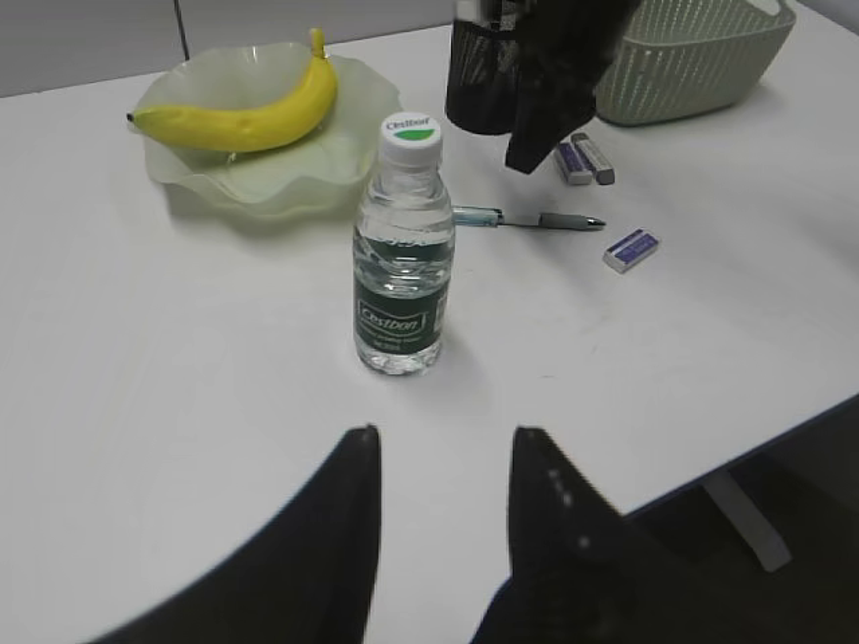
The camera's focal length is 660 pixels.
check: width of the bottle at [400, 256] < 5 inches?
=> yes
Could you estimate how far the bottle at [400, 256] is from the camera in inches?
=> 14 inches
